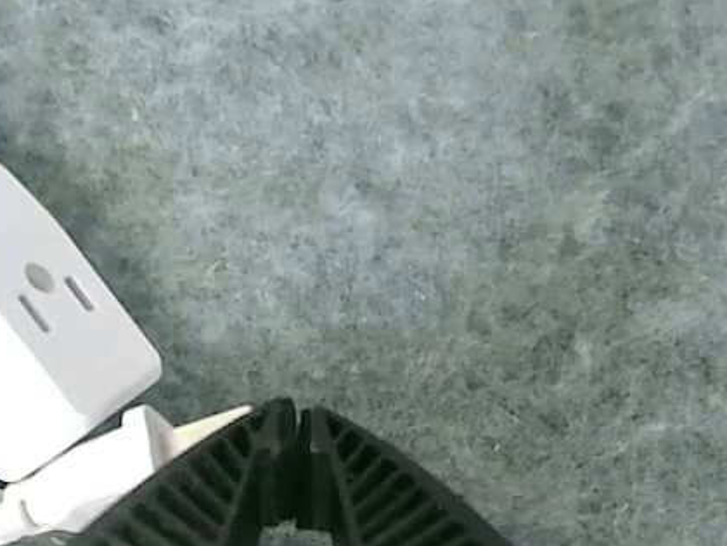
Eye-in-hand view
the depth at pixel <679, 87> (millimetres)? 168
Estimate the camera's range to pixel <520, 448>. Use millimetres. 155
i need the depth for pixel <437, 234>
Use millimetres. 158
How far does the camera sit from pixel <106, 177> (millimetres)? 152
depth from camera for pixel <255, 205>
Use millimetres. 155
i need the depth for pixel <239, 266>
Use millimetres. 153
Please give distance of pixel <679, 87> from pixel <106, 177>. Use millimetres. 119
